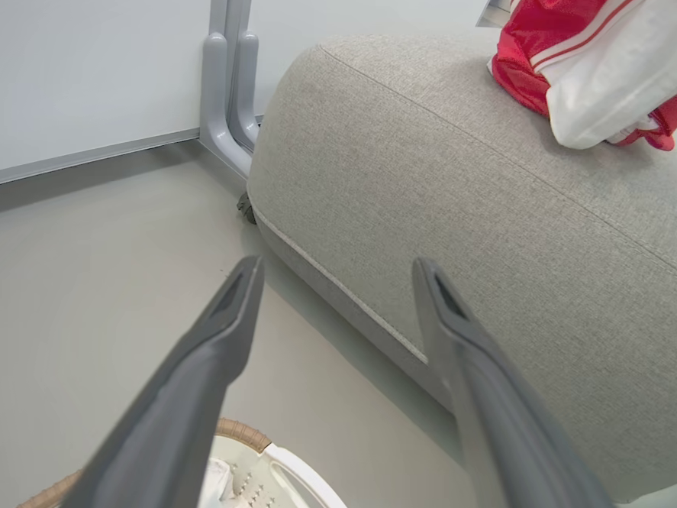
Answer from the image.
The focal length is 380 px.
The point at [659, 146] vs the grey post near [215, 85]: is the first one nearer the camera? Reply YES or NO.
YES
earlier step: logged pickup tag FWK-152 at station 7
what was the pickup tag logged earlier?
it was FWK-152.
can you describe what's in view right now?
a big piece of grey upholstered furniture sits on a plain grey floor, with a shiny red and white item resting on top of it. behind it are pale panels and grey metal posts. the gripper's two dark fingers reach in from the bottom, with part of a white and tan container below them.
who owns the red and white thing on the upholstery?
can't tell from the photo.
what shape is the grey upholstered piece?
it's a chunky block with softly rounded corners and edges.
